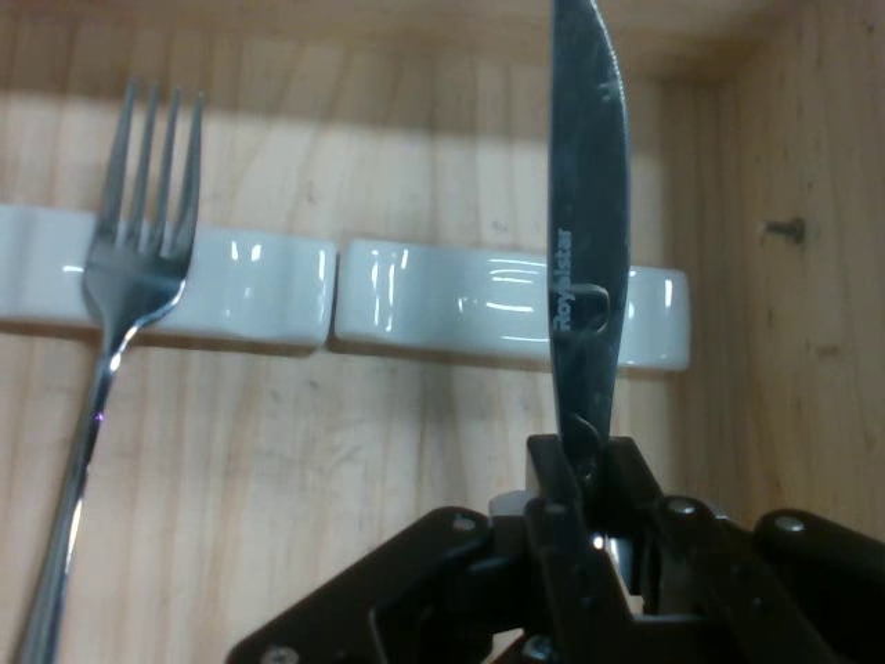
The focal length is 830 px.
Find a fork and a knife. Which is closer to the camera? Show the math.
Fork: pixel (133, 264), depth ≈ 24.5 cm
Knife: pixel (588, 235), depth ≈ 16.9 cm
Compare the depths: 16.9 < 24.5
Answer: knife
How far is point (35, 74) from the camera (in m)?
0.266
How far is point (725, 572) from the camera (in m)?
0.112
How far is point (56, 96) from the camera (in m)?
0.266
